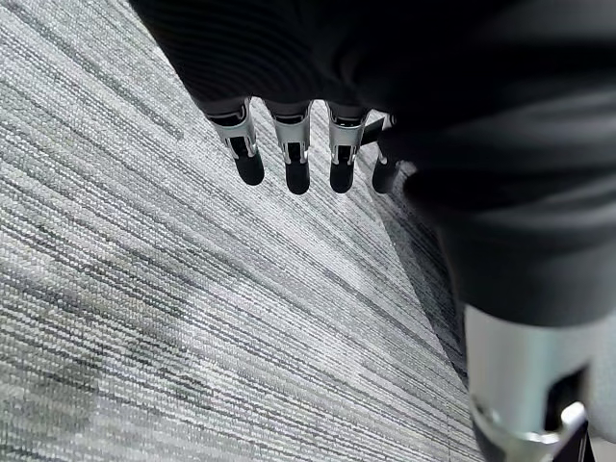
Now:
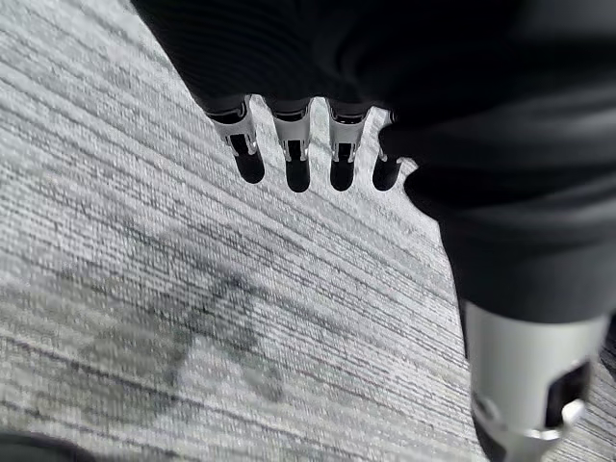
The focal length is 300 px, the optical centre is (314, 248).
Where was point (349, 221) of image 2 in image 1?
[149, 188]
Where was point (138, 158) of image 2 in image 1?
out of view
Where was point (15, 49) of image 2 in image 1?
out of view
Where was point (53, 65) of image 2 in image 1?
out of view
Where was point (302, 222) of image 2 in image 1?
[65, 176]
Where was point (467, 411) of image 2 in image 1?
[261, 408]
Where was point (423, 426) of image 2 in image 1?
[187, 426]
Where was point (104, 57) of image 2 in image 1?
out of view
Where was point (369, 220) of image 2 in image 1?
[181, 192]
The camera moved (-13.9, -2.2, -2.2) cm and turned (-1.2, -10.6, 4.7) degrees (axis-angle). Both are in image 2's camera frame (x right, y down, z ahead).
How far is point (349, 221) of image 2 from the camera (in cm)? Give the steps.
Same point in image 1: (149, 188)
Lens distortion: small
Corrected for the turn = (149, 188) rotated by (1.2, 10.6, -4.7) degrees = (211, 197)
Parallax in x = 211 - 349 = -138 px
Pixels from centre = 211 - 314 = -103 px
Depth = (focal length × move right - pixels from centre × move ahead) / parallax = (300 × (-13.9) - (-103) × (-2.2)) / (-138) = (-4170 - 226.6) / (-138) = -4396.6 / (-138) = 31.9 cm
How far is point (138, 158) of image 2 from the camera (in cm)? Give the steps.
Same point in image 1: out of view, so can't triangulate
Depth ≈ 22.8 cm
